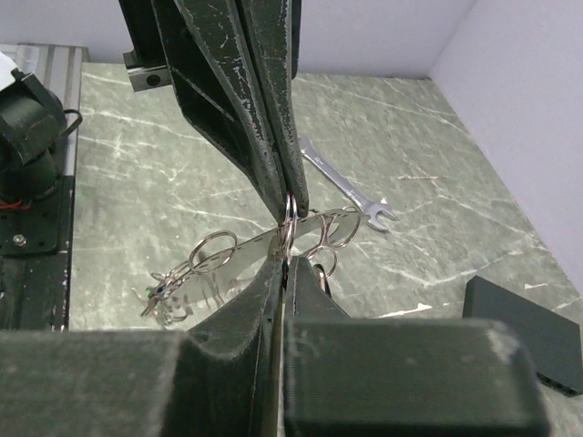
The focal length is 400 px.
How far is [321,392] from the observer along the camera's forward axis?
0.099 ft

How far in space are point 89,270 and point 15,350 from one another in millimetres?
470

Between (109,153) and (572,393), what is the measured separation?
2.256 ft

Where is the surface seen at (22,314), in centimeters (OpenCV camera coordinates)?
(-27.5, 9.8, 41.0)

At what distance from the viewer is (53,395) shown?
1.22 inches

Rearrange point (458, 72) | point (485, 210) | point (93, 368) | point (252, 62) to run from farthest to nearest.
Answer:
point (458, 72) > point (485, 210) > point (252, 62) > point (93, 368)

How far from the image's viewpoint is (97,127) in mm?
580

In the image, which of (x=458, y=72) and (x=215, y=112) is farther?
(x=458, y=72)

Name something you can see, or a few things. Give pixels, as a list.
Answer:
- keyring (235, 244)

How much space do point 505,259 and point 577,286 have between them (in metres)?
0.127

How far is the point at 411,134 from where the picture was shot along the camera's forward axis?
2.437 ft

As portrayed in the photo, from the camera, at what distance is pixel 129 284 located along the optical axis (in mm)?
455

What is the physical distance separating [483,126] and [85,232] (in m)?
0.717

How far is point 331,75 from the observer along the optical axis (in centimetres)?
80.0

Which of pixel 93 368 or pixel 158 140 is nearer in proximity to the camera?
pixel 93 368

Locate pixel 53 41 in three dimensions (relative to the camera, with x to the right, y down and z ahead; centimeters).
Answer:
(-38.9, -29.0, 65.2)

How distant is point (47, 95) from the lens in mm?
403

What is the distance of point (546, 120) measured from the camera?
2.109 feet
